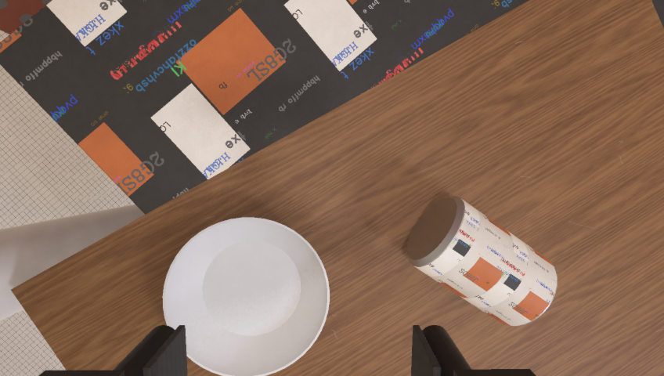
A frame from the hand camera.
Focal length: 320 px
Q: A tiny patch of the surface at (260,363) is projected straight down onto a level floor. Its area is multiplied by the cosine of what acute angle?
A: 51 deg
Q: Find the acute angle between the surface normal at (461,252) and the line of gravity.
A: 9 deg
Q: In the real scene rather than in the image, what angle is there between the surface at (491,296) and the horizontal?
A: 36 deg
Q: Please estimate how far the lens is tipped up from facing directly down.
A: 6 deg
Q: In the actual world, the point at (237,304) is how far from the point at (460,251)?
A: 0.21 metres
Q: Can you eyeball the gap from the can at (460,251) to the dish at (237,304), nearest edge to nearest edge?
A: 0.08 metres
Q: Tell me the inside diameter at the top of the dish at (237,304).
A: 0.14 metres
